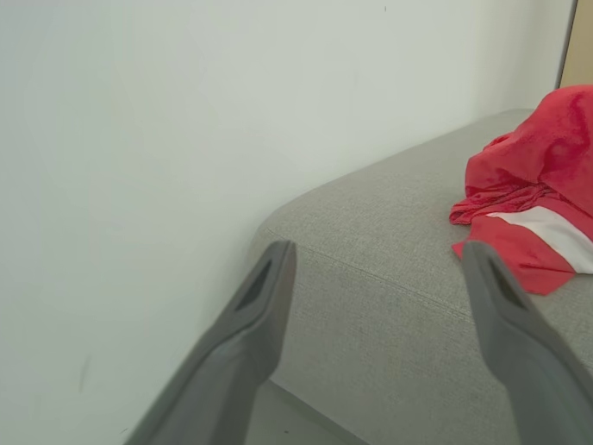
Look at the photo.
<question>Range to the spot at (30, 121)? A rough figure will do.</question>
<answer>42 centimetres</answer>
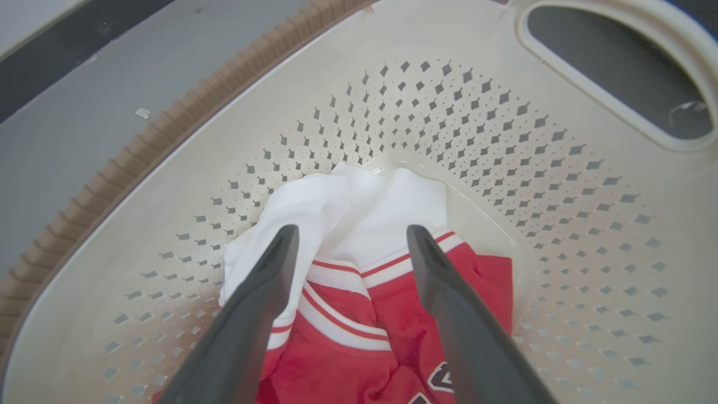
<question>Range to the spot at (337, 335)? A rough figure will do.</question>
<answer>18 centimetres</answer>
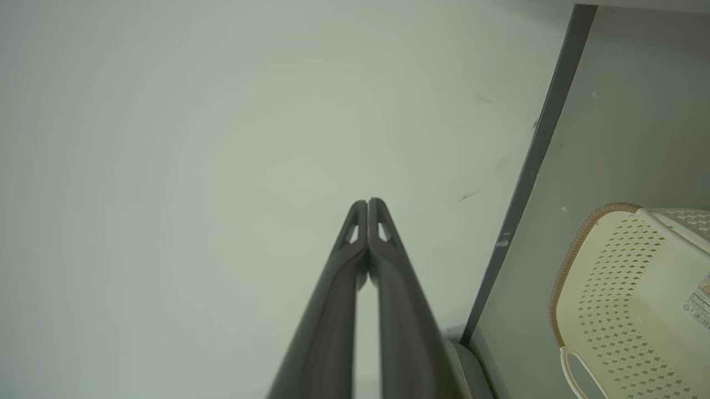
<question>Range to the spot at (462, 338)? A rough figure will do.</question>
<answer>119 centimetres</answer>
